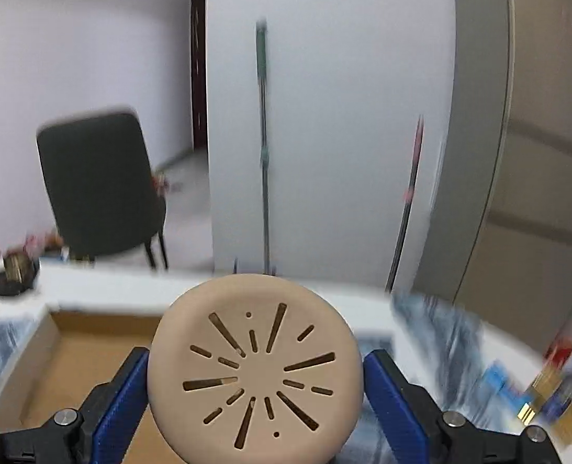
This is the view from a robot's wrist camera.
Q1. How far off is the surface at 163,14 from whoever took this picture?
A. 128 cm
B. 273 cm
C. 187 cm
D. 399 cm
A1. B. 273 cm

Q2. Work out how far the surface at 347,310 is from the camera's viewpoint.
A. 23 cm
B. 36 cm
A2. B. 36 cm

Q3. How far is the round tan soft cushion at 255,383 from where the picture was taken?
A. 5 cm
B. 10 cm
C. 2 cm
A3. B. 10 cm

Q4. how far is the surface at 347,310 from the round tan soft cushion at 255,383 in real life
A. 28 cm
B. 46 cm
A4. A. 28 cm

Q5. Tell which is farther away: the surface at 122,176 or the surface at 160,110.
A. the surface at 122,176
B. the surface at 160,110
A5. B. the surface at 160,110

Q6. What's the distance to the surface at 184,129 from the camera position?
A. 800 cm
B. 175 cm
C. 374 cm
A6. C. 374 cm

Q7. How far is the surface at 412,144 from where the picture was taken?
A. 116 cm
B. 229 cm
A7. A. 116 cm

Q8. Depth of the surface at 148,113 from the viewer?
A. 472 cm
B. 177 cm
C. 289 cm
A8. C. 289 cm

